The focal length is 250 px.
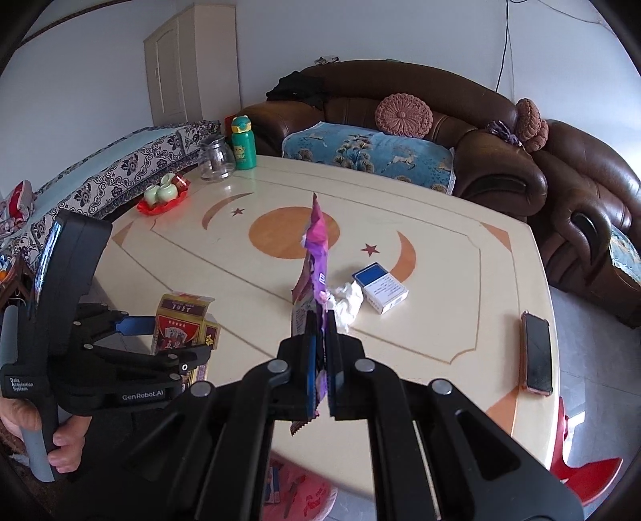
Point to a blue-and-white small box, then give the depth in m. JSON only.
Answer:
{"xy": [381, 286], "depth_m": 0.400}

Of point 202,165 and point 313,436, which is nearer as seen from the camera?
point 313,436

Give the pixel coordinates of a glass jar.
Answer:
(216, 160)

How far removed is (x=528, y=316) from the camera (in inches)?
12.96

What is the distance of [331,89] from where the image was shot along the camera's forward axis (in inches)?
59.79

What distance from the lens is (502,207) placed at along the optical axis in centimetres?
88.3

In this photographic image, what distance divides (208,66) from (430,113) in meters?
2.125

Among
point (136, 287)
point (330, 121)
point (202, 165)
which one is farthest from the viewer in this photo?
point (330, 121)

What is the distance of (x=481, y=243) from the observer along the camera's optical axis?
51.6cm

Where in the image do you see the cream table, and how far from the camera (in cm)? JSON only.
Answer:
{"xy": [441, 340], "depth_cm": 34.1}

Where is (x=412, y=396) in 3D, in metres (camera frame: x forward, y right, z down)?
(0.065, 0.029, 0.044)

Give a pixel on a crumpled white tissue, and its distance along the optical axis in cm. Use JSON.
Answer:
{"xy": [346, 301], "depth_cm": 36.8}

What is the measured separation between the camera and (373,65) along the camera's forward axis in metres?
1.324

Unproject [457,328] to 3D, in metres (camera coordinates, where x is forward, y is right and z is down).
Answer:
(0.355, 0.228, 0.117)

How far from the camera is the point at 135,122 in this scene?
7.176 ft

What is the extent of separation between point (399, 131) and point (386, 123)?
9.8 cm

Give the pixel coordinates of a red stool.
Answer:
[581,472]

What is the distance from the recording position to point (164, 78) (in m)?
1.857

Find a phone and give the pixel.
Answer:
(536,352)

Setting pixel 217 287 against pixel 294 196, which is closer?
pixel 217 287

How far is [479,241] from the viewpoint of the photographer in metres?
0.521

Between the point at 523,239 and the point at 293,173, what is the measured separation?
0.760m

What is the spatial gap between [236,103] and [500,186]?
2647 millimetres
